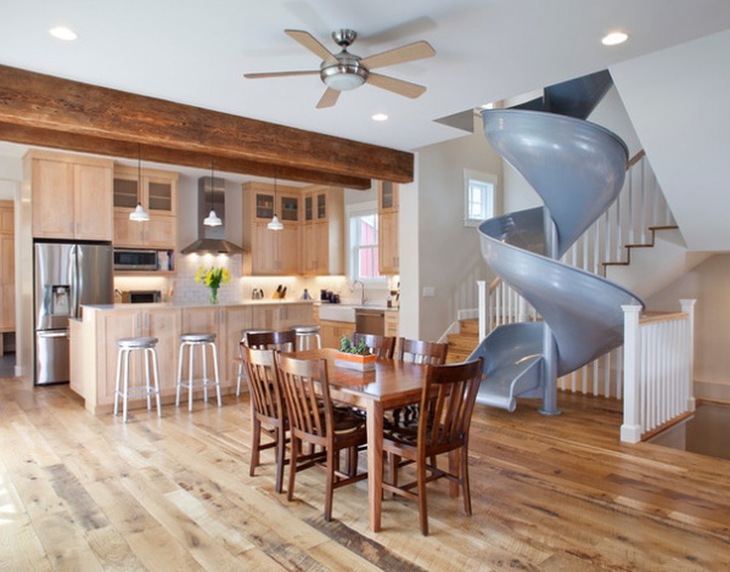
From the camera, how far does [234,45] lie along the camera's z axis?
3322 mm

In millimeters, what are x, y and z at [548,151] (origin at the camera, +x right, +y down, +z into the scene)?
(1515, -1113, 4363)

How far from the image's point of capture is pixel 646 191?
5.97 m

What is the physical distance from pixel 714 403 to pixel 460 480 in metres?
4.59

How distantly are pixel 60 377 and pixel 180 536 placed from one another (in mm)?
4830

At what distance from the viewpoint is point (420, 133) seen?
544 cm

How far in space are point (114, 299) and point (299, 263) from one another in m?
3.12

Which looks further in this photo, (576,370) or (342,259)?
(342,259)

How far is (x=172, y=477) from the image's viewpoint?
3561 millimetres

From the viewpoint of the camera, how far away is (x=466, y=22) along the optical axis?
304 cm

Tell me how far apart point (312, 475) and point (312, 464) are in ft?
1.45

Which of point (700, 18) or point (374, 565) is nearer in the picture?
point (374, 565)

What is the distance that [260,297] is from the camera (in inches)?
360

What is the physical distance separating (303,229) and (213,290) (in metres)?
3.60

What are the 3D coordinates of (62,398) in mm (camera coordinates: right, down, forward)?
(-3380, 1258, 5895)

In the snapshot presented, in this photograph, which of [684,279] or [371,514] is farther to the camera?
[684,279]

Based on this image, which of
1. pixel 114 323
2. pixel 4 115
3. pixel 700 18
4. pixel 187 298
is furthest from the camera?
pixel 187 298

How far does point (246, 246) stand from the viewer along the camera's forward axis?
885 cm

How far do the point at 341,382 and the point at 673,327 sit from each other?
11.8ft

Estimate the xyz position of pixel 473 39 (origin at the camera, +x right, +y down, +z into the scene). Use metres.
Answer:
(0.68, -1.53, 3.27)

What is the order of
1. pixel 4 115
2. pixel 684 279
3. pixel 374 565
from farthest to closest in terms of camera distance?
1. pixel 684 279
2. pixel 4 115
3. pixel 374 565

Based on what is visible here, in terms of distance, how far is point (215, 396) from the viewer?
5938 millimetres

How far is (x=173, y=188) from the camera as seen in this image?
7898mm
